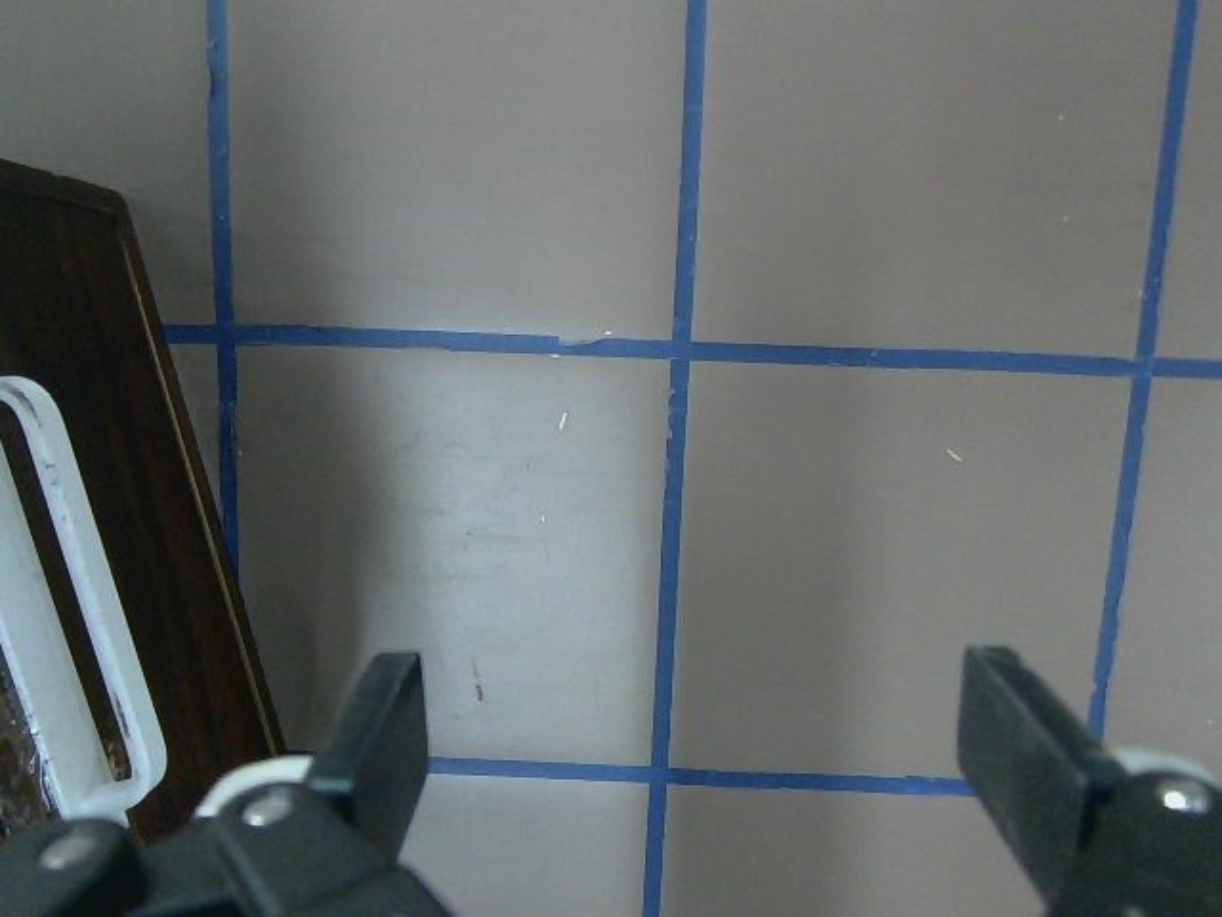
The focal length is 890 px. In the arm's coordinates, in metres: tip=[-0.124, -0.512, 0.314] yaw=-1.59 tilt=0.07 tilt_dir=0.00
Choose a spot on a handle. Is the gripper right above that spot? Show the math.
Handle: at (79, 782)
Where the gripper would land: (663, 449)
Gap right in the image ≈ -0.216 m
Gap up in the image ≈ -0.098 m
Image right, in the arm's axes = (cos(yaw), sin(yaw)) = (cos(-1.59), sin(-1.59)) = (-0.019, -1.000)
Image up, in the arm's axes = (-sin(yaw), cos(yaw)) = (1.000, -0.019)
Move = gap right × image right + gap up × image up = -0.216 × (-0.019, -1.000) + (-0.098) × (1.000, -0.019) = (-0.094, 0.218) m
New position = tip + move = (-0.124, -0.512) + (-0.094, 0.218) = (-0.218, -0.294) m
Distance to move = √((-0.094)² + 0.218²) = 0.237 m
Lined up (within 0.02 m)? 0.237 ≥ 0.02, so no
